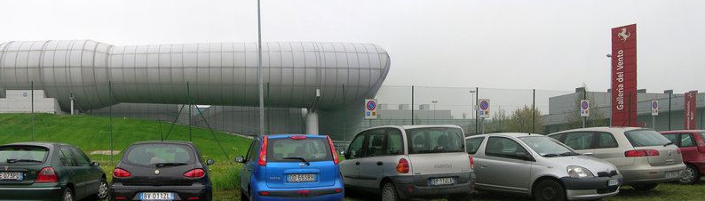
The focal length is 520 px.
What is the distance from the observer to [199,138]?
96.6 feet

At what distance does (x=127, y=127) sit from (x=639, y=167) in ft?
106

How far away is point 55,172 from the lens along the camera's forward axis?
7.30 meters

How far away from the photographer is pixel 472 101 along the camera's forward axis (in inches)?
863

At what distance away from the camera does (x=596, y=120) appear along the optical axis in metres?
29.2

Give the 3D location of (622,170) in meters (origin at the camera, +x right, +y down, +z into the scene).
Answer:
(5.06, 1.31, 10.08)

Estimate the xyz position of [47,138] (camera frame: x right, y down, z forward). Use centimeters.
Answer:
(-1847, 229, 3010)

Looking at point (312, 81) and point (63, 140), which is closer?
point (63, 140)

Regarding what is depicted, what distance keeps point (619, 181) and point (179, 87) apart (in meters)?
34.5

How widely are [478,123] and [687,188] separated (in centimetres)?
1070

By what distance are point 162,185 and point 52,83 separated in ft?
123

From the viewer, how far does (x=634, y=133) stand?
10486mm

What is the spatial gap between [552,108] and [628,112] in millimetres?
3659

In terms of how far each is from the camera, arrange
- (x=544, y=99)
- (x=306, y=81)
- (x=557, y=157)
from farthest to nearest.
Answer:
(x=306, y=81), (x=544, y=99), (x=557, y=157)

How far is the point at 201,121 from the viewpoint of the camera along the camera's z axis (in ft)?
116

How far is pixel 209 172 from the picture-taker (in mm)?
8422

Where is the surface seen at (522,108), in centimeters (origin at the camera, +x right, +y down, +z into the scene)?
(713, 32, 2231)

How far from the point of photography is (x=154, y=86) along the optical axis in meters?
38.6

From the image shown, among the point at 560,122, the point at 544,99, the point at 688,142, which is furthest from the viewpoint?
the point at 560,122

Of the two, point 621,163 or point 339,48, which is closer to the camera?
point 621,163

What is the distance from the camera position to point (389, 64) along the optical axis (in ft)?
134

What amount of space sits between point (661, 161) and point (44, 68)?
4019 cm

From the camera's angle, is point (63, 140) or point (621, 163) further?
point (63, 140)
